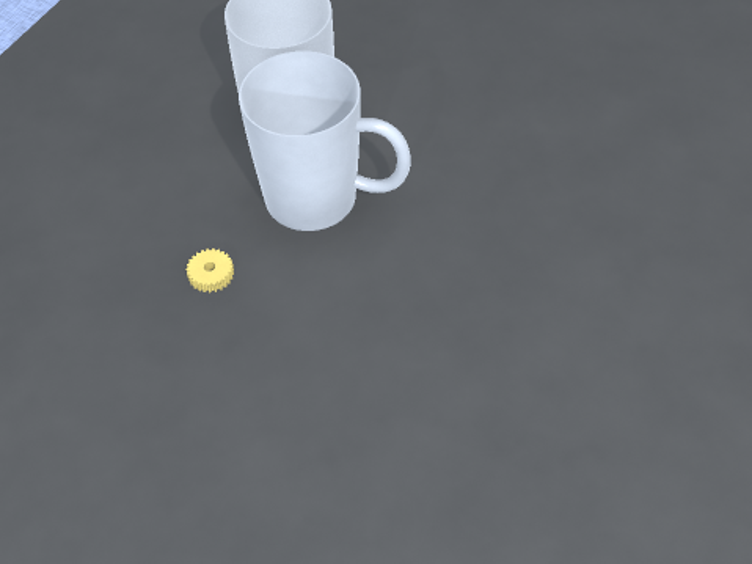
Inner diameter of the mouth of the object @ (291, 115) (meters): 0.083
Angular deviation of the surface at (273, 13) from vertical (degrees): 1
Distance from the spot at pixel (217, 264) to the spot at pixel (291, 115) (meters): 0.129
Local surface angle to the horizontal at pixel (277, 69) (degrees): 88
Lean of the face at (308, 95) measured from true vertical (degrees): 4
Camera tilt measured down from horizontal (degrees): 54
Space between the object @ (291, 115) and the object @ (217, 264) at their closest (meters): 0.050
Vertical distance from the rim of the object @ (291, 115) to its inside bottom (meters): 0.109
